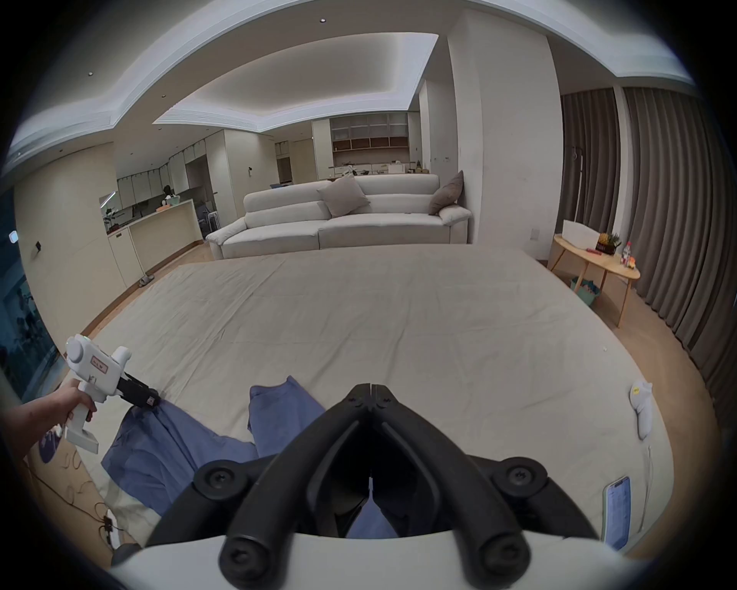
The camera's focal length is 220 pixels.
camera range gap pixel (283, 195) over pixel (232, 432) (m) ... 1.98
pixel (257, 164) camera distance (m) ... 4.68
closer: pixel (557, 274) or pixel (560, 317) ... pixel (560, 317)
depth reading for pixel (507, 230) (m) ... 1.51
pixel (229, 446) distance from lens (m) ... 0.24
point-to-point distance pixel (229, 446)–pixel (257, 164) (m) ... 6.39
